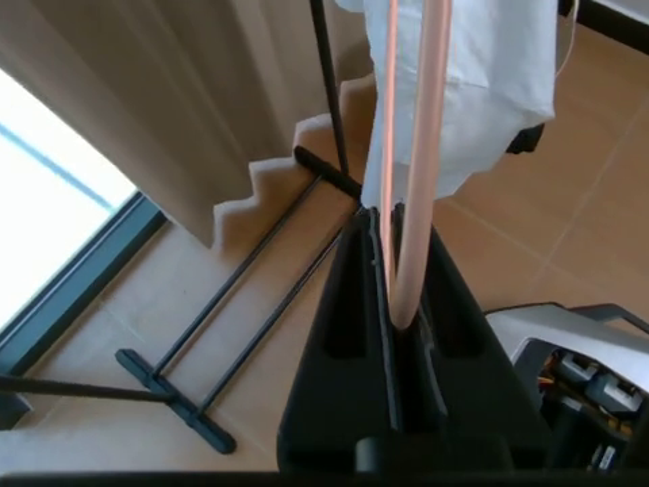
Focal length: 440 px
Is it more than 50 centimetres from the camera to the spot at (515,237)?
Yes

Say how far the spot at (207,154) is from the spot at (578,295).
Roughly 104.9 centimetres

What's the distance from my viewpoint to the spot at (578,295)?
Roughly 116.9 centimetres

